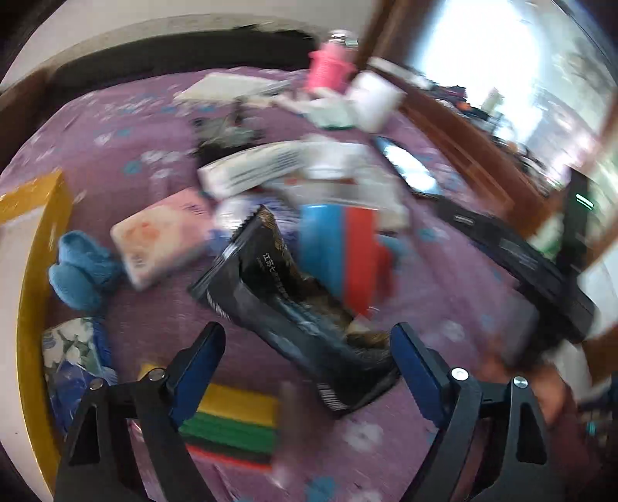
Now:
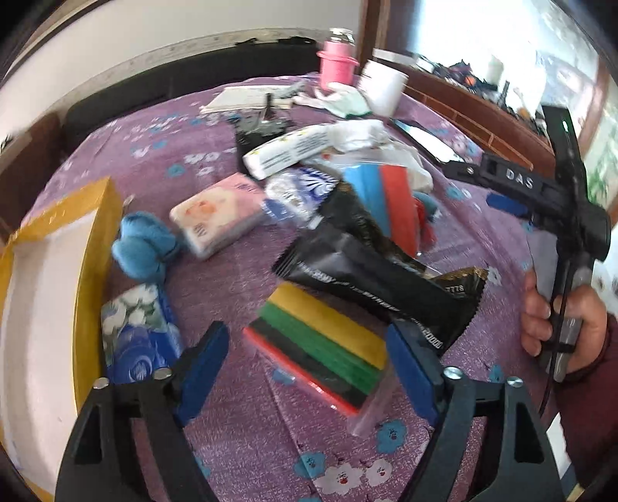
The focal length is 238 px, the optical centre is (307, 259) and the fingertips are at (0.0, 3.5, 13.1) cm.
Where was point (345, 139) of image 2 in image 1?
[315, 165]
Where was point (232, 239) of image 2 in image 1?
[173, 271]
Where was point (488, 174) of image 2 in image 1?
[481, 239]
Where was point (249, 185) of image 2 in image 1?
[199, 207]
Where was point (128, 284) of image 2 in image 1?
[65, 313]
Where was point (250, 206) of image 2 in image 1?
[194, 235]
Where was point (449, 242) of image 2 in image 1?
[410, 293]
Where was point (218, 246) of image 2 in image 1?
[157, 279]
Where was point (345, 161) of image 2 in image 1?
[308, 194]
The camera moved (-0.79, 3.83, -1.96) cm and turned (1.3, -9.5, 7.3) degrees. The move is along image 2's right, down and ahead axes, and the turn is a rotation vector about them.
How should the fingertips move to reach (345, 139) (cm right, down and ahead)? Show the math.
Match in image 1: (315, 165)
Lens distortion: too large to triangulate
Estimated depth ≈ 20.1 cm
Right of the camera ≈ 3.5 cm
Down from the camera ≈ -11.2 cm
Offset = (right, down, depth) - fingertips = (3.5, -11.2, 20.1) - (0.0, 3.5, 13.1) = (3.5, -14.7, 7.0) cm
Between the fingers? no
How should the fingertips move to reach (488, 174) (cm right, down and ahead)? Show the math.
Match in image 1: (481, 239)
Lens distortion: too large to triangulate
Estimated depth ≈ 12.3 cm
Right of the camera ≈ 12.7 cm
Down from the camera ≈ -6.0 cm
Offset = (right, down, depth) - fingertips = (12.7, -6.0, 12.3) - (0.0, 3.5, 13.1) = (12.7, -9.5, -0.8) cm
Between the fingers? no
